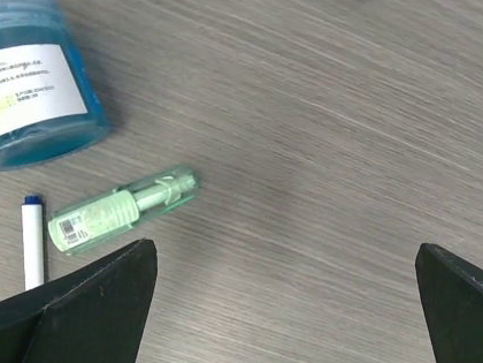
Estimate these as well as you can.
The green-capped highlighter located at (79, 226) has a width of 2.5 centimetres.
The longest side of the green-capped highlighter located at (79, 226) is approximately 8.7 centimetres.
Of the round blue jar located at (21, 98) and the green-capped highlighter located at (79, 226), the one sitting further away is the green-capped highlighter.
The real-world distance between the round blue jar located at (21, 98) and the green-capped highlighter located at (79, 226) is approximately 7.7 centimetres.
